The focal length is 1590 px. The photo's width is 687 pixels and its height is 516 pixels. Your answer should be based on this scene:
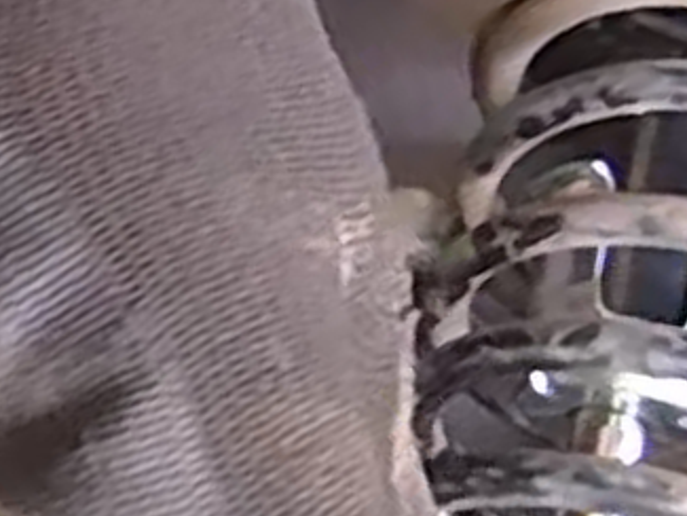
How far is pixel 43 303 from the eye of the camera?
0.389 feet

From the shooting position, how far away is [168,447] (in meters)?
0.115

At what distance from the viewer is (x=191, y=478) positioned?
11.5 centimetres

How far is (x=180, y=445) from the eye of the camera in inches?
4.53

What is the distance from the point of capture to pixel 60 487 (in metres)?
0.115

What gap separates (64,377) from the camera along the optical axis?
118mm

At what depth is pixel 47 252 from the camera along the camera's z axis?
4.69 inches

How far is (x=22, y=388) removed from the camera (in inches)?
4.71

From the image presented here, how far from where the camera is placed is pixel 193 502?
114 mm
